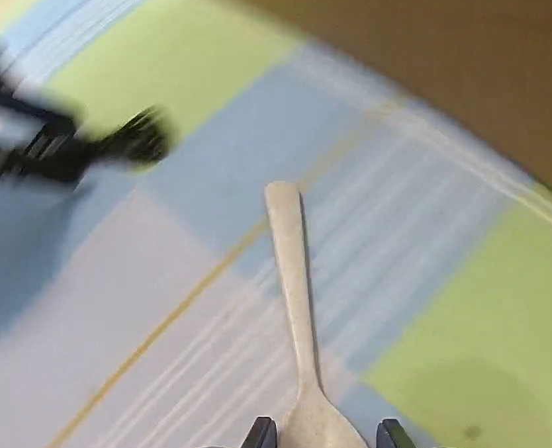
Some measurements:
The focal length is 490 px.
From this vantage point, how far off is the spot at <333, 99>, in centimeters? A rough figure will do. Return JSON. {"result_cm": 21}
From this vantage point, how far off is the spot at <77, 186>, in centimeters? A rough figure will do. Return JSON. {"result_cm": 23}
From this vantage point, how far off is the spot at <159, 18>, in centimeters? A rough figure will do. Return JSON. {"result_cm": 27}
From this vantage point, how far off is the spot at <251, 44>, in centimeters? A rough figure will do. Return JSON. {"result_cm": 24}
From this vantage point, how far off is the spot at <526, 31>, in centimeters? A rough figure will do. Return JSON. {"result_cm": 12}
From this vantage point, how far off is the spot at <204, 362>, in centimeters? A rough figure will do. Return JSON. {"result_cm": 17}
